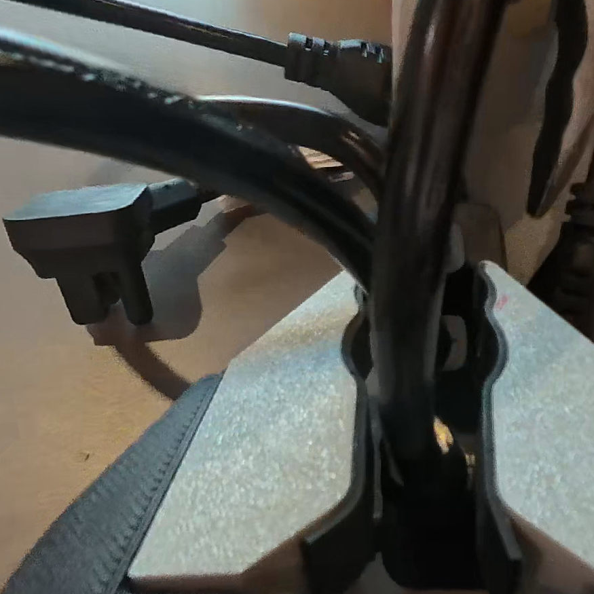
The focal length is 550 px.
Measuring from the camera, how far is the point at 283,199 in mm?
91

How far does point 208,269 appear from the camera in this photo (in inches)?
8.33

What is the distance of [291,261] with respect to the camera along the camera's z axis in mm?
212

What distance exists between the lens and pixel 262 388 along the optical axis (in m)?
0.09

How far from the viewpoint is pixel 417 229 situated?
0.08 metres

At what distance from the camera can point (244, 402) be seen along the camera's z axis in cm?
9.2

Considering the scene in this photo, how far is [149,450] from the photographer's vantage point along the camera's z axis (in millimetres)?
86
